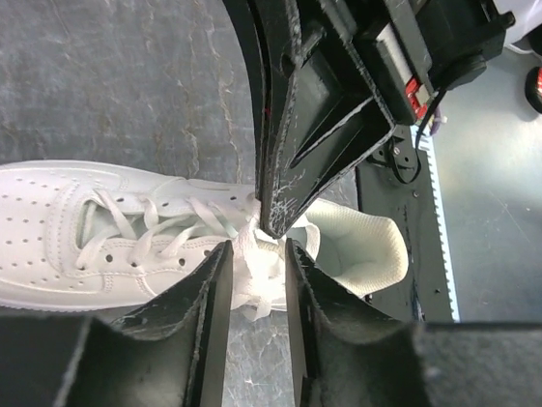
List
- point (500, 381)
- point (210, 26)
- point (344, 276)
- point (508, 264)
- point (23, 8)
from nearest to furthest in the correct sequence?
point (500, 381) < point (344, 276) < point (23, 8) < point (210, 26) < point (508, 264)

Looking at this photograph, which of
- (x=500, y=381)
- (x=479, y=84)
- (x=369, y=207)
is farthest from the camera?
(x=479, y=84)

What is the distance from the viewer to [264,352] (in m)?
0.31

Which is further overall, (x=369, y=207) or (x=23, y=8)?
(x=369, y=207)

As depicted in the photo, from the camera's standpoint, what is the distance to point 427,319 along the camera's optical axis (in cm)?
39.8

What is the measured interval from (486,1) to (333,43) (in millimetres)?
252

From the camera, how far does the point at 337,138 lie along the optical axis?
0.19 metres

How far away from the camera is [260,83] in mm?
172

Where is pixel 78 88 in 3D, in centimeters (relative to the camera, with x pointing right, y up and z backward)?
(-15.0, 9.0, -28.9)

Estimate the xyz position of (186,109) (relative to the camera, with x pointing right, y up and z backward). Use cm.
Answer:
(-7.4, 8.2, -33.1)

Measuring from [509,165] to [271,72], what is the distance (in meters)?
0.53

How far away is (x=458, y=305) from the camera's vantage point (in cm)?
42.9

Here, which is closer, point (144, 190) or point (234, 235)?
point (234, 235)

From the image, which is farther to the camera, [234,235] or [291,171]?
[234,235]

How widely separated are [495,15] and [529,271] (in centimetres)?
35.5

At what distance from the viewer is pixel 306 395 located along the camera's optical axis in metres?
0.08

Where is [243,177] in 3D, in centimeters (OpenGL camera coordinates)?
(-2.4, 2.3, -34.1)

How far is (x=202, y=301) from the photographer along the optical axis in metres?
0.09

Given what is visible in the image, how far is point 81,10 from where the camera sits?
0.31 meters

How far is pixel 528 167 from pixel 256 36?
591 millimetres

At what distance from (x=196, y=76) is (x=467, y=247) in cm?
37.1

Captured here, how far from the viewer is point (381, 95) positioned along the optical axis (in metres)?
0.17
